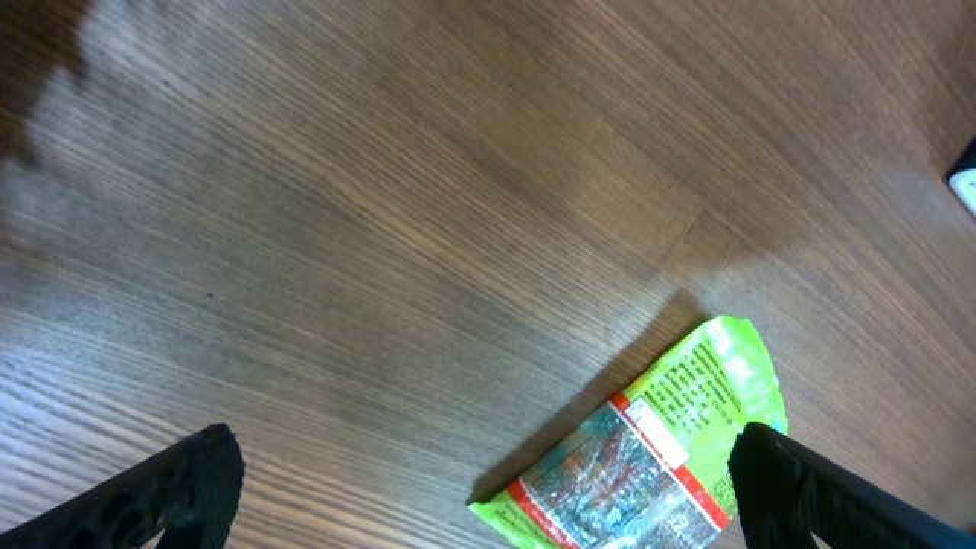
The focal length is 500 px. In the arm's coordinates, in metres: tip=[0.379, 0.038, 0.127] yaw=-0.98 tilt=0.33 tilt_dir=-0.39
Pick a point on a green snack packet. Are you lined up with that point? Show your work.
Green snack packet: at (629, 487)
Spot straight below the gripper: (404, 267)
Gap right in the image ~ 0.116 m
Gap up in the image ~ -0.127 m
Image right, in the arm's axes = (cos(yaw), sin(yaw)) = (cos(-0.98), sin(-0.98)) = (0.557, -0.830)
Image up, in the arm's axes = (-sin(yaw), cos(yaw)) = (0.830, 0.557)
Move = gap right * image right + gap up * image up = 0.116 * (0.557, -0.830) + (-0.127) * (0.830, 0.557) = (-0.041, -0.167) m
New position = tip + move = (0.379, 0.038) + (-0.041, -0.167) = (0.338, -0.129) m
Distance to move = sqrt((-0.041)**2 + (-0.167)**2) = 0.172 m
Lined up (within 0.02 m)? 0.172 >= 0.02, so no
